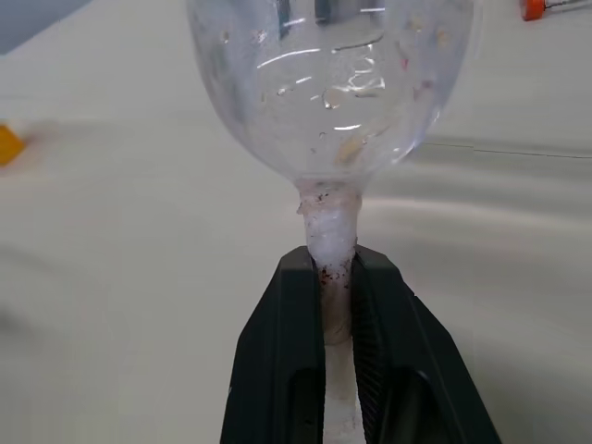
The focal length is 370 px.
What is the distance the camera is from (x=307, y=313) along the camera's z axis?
2.66 inches

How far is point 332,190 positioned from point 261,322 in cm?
3.2

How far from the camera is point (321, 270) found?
85mm

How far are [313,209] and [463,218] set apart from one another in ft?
0.438

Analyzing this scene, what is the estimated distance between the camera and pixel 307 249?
9.0 centimetres

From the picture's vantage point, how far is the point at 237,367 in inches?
2.45

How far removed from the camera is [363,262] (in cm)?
8.3

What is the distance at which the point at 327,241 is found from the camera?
0.084 metres

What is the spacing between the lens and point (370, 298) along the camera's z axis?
72 mm

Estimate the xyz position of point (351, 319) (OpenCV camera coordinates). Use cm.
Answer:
(1.5, 2.3, 8.6)

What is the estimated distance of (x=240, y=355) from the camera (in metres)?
0.064

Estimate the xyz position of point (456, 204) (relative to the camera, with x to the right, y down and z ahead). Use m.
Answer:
(0.088, -0.009, 0.193)

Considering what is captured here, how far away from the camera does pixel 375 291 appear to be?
0.073 m

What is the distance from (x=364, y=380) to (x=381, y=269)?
23 millimetres

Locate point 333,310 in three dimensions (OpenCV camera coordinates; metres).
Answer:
(0.010, 0.021, 0.086)
